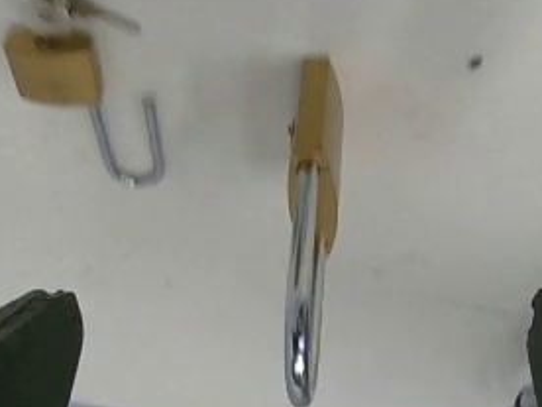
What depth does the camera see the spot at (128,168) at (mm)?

About 325 millimetres from the camera.

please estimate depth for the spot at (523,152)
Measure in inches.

Approximately 11.5 inches.

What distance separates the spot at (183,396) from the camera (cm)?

It's about 49.8 centimetres away.

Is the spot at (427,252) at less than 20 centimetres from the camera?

No.

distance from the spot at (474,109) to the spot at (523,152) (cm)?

roughly 3.1 centimetres

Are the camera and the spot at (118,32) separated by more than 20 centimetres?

Yes.

